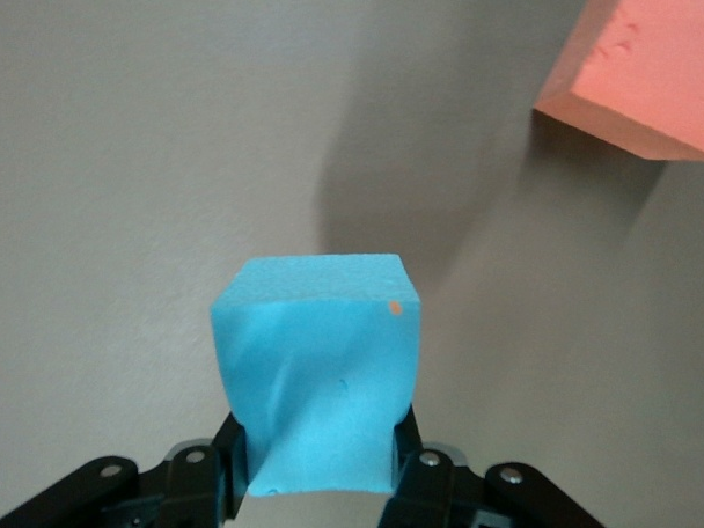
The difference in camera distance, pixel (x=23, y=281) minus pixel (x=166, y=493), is 5.5 inches.
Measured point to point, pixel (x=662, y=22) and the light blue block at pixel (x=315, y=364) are 6.2 inches apart.
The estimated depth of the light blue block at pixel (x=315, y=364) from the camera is 4.8 inches.
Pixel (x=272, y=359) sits 4.8 inches from the camera.
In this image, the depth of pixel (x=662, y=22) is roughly 5.8 inches.
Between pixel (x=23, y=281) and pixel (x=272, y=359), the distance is 7.5 inches.
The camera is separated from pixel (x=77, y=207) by 8.8 inches.
